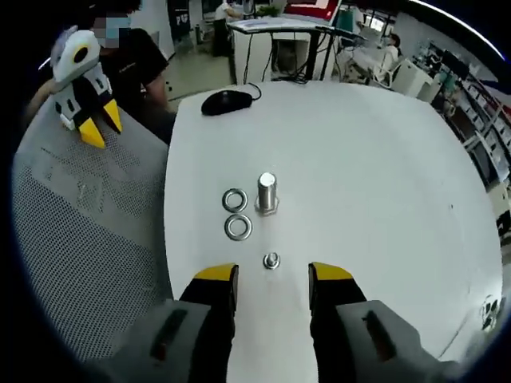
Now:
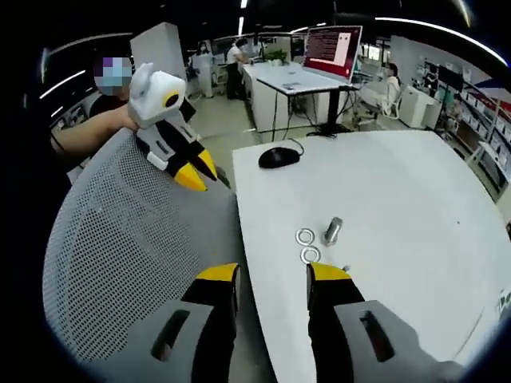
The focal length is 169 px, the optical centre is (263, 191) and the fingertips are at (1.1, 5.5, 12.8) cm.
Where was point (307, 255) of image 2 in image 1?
[234, 226]
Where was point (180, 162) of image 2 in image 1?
[82, 118]
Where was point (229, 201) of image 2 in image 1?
[161, 157]
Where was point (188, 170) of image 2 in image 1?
[89, 125]
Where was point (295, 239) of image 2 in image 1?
[221, 204]
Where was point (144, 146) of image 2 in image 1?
[59, 108]
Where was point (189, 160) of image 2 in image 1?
[94, 114]
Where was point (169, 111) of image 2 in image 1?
[82, 66]
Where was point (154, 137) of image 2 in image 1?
[67, 97]
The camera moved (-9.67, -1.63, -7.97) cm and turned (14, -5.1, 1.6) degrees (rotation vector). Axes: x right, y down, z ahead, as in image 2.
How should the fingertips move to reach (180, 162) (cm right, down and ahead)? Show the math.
In image 1: (82, 118)
Lens distortion: too large to triangulate
Estimated depth: about 20.7 cm
Right of the camera: about -11.4 cm
Down from the camera: about -4.0 cm
From the fingertips = (right, down, depth) - fingertips = (-11.4, -4.0, 20.7) - (1.1, 5.5, 12.8) = (-12.5, -9.5, 7.9) cm
Between the fingers? no
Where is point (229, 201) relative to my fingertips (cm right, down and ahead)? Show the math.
In image 1: (161, 157)
Lens distortion: too large to triangulate
Estimated depth: about 37.3 cm
Right of the camera: about -7.7 cm
Down from the camera: about 2.2 cm
From the fingertips = (right, down, depth) - fingertips = (-7.7, 2.2, 37.3) - (1.1, 5.5, 12.8) = (-8.8, -3.3, 24.5) cm
Between the fingers? no
